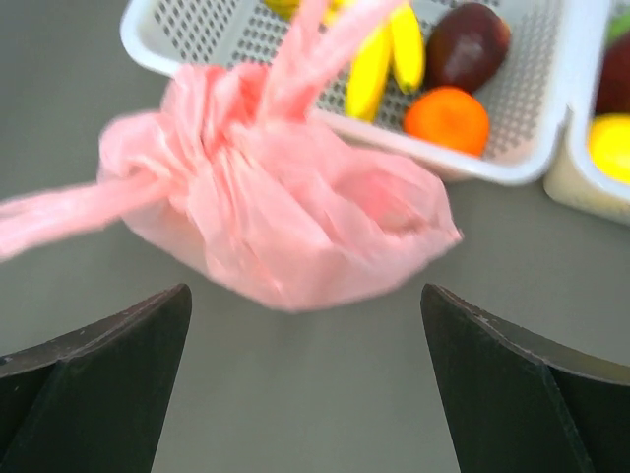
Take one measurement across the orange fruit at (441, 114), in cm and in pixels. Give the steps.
True span ~ 7.0 cm
Opposite edges: (411, 104), (488, 130)
Apparent span = sqrt((488 - 411)**2 + (130 - 104)**2) = 81 px
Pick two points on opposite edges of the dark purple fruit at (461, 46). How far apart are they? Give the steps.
True span ~ 7.1 cm
Opposite edges: (427, 42), (507, 52)
Apparent span = sqrt((507 - 427)**2 + (52 - 42)**2) = 81 px
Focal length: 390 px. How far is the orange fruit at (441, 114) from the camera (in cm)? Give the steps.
Depth = focal length * true span / apparent span = 390 * 7.0 / 81 = 33.7 cm
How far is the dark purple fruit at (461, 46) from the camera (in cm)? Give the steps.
Depth = focal length * true span / apparent span = 390 * 7.1 / 81 = 34.2 cm
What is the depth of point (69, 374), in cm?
7.4
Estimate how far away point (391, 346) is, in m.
0.345
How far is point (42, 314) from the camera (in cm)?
34.4
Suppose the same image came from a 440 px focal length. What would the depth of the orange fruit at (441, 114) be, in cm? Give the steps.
Depth = focal length * true span / apparent span = 440 * 7.0 / 81 = 38.0 cm
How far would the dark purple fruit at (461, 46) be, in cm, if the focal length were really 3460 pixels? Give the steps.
Depth = focal length * true span / apparent span = 3460 * 7.1 / 81 = 303.3 cm
